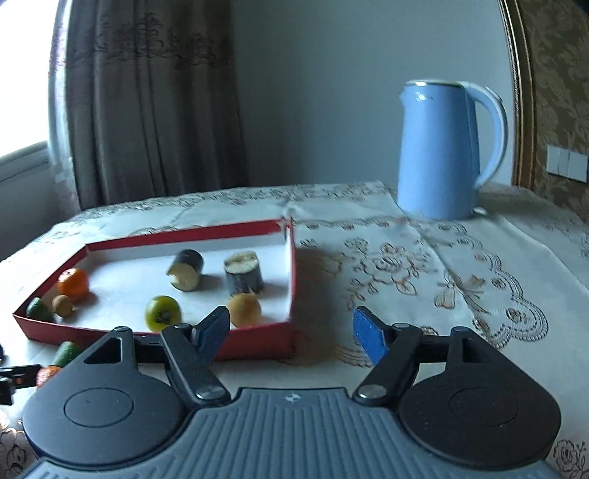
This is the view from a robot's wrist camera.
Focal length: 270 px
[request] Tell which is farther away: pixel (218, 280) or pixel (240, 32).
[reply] Pixel (240, 32)
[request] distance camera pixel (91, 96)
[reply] 63.5 cm
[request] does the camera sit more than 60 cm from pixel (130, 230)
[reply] No
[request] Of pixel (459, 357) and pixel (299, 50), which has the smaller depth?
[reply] Pixel (459, 357)
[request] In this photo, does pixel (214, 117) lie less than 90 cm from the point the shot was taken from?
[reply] No
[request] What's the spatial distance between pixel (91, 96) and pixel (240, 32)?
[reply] 81.4 cm
